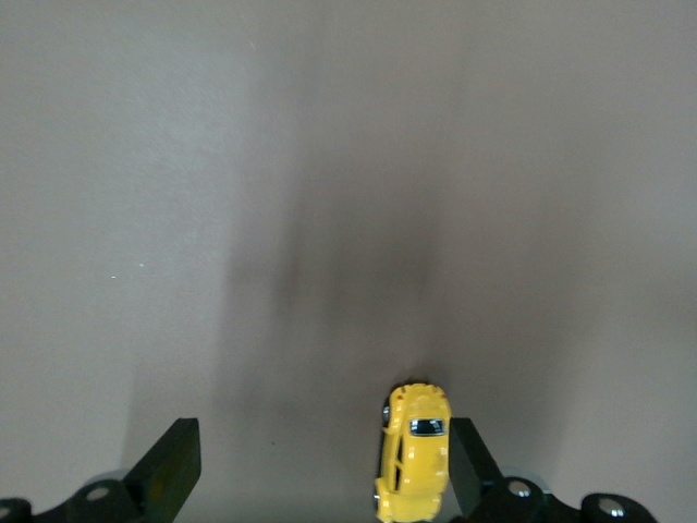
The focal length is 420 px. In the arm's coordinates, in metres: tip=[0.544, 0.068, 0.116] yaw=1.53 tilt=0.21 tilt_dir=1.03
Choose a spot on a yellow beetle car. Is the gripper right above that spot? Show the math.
Yellow beetle car: pixel (414, 452)
Where the gripper would land: (303, 325)
Gap right in the image ≈ 0.067 m
Gap up in the image ≈ -0.084 m
Image right, in the arm's axes = (cos(yaw), sin(yaw)) = (cos(1.53), sin(1.53)) = (0.041, 0.999)
Image up, in the arm's axes = (-sin(yaw), cos(yaw)) = (-0.999, 0.041)
Move = gap right × image right + gap up × image up = 0.067 × (0.041, 0.999) + (-0.084) × (-0.999, 0.041) = (0.087, 0.063) m
New position = tip + move = (0.544, 0.068) + (0.087, 0.063) = (0.631, 0.131) m
Length of the move = √(0.087² + 0.063²) = 0.107 m
Lined up (within 0.02 m)? 0.107 ≥ 0.02, so no
